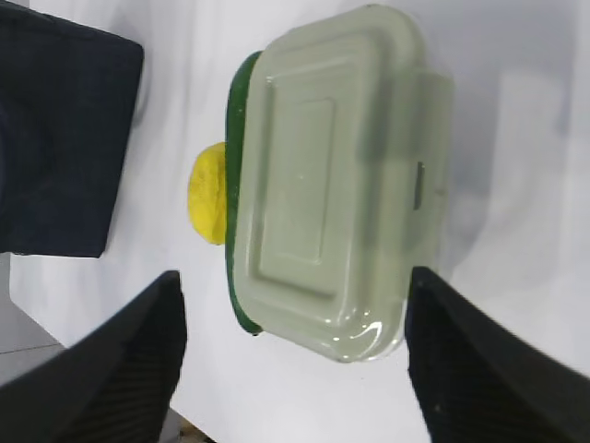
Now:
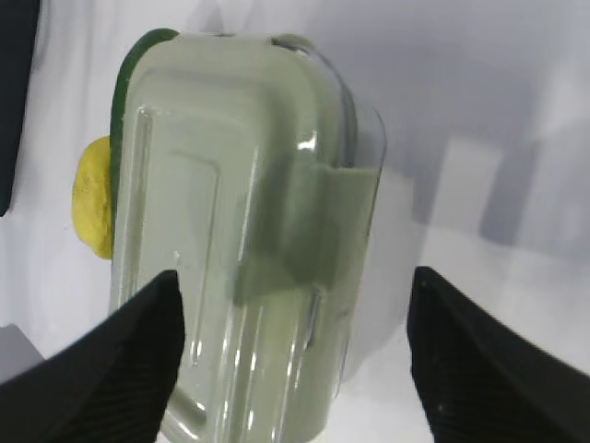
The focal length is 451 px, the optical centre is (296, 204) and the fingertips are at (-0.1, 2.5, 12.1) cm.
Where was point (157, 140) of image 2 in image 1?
[282, 99]
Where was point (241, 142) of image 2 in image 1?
[352, 74]
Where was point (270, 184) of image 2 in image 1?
[379, 95]
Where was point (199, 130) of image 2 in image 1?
[319, 77]
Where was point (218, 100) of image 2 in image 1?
[334, 49]
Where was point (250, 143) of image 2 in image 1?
[360, 70]
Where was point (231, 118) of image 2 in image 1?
[345, 58]
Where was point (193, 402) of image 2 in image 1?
[321, 292]
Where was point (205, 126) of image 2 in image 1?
[324, 72]
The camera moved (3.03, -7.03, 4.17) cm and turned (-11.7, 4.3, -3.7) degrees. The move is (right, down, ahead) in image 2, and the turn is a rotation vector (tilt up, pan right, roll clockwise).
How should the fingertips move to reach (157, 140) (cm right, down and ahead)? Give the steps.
Match in image 1: (282, 99)
Lens distortion: small
Without the rotation = (282, 99) rotated by (11.7, -4.3, 3.7) degrees = (256, -7)
Disparity in y = -7 − 140 = -147 px
Pixels from centre = -7 − 204 = -211 px
Depth = (focal length × move down − pixels from centre × move ahead) ÷ disparity = (451 × (-7.03) − (-211) × 4.17) ÷ (-147) = (-3170.53 − (-879.87)) ÷ (-147) = -2290.66 ÷ (-147) = 15.6 cm
Right of the camera = (x − centre x) × depth ÷ focal length = (157 − 296) × 15.6 ÷ 451 = -4.8 cm
Down from the camera = (y − centre y) × depth ÷ focal length = (140 − 204) × 15.6 ÷ 451 = -2.2 cm
Offset = (right, down, depth) − fingertips = (-4.8, -2.2, 15.6) − (-0.1, 2.5, 12.1) = (-4.7, -4.7, 3.5) cm
Between the fingers? no
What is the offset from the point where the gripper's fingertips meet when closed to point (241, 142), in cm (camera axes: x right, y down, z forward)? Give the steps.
Match in image 1: (352, 74)
Lens distortion: small
Without the rotation = (352, 74) rotated by (11.7, -4.3, 3.7) degrees = (333, -29)
Disparity in y = -29 − 142 = -171 px
Pixels from centre = -29 − 204 = -233 px
Depth = (focal length × move down − pixels from centre × move ahead) ÷ disparity = (451 × (-7.03) − (-233) × 4.17) ÷ (-171) = (-3170.53 − (-971.61)) ÷ (-171) = -2198.92 ÷ (-171) = 12.9 cm
Right of the camera = (x − centre x) × depth ÷ focal length = (241 − 296) × 12.9 ÷ 451 = -1.6 cm
Down from the camera = (y − centre y) × depth ÷ focal length = (142 − 204) × 12.9 ÷ 451 = -1.8 cm
Offset = (right, down, depth) − fingertips = (-1.6, -1.8, 12.9) − (-0.1, 2.5, 12.1) = (-1.5, -4.3, 0.8) cm
Between the fingers? no
